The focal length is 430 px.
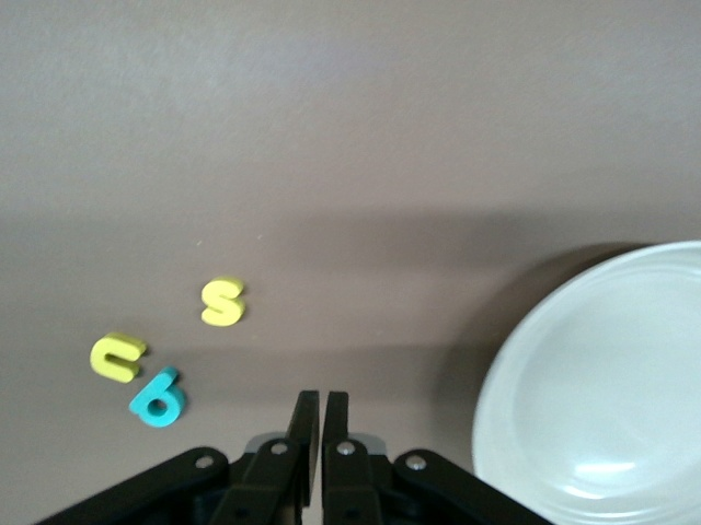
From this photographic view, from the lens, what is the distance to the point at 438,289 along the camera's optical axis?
0.224 metres

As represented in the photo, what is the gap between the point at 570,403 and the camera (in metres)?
0.237

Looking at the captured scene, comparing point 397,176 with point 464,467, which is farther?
point 464,467

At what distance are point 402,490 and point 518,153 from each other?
0.545ft

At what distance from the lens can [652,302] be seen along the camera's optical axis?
22.2 centimetres

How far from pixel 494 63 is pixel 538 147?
0.045 meters

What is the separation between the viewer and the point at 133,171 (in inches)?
8.21

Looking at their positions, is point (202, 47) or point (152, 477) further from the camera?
point (202, 47)

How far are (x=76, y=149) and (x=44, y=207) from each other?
0.035 m

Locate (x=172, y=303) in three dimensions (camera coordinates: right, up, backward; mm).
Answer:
(-96, -21, -225)

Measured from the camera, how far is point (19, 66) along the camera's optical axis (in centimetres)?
19.6

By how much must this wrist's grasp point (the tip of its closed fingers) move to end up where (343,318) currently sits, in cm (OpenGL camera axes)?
(0.5, 3.0, -6.4)

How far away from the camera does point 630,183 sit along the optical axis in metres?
0.212

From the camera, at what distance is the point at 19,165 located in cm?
20.7

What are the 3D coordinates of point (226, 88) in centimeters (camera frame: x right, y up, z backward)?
(-6.0, 8.4, -19.9)

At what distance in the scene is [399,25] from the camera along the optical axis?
19.4 centimetres

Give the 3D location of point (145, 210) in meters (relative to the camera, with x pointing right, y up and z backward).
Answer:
(-0.105, 0.027, -0.213)

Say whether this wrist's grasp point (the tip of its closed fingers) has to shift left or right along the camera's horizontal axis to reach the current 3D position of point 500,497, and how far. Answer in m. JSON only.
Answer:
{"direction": "right", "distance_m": 0.045}

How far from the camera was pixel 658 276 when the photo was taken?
8.50 inches

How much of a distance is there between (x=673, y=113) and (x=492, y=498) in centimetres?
20.7

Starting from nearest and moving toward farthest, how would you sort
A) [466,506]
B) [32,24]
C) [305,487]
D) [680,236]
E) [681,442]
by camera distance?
[466,506], [305,487], [32,24], [680,236], [681,442]

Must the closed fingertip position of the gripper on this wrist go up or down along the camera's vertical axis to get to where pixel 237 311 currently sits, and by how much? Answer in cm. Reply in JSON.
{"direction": "up", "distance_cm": 3.5}

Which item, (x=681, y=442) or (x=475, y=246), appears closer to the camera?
(x=475, y=246)

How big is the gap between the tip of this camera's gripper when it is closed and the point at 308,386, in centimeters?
7.6

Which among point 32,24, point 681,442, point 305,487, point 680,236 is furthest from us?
point 681,442

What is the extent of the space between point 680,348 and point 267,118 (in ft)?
0.822

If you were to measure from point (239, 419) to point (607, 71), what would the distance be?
0.264m
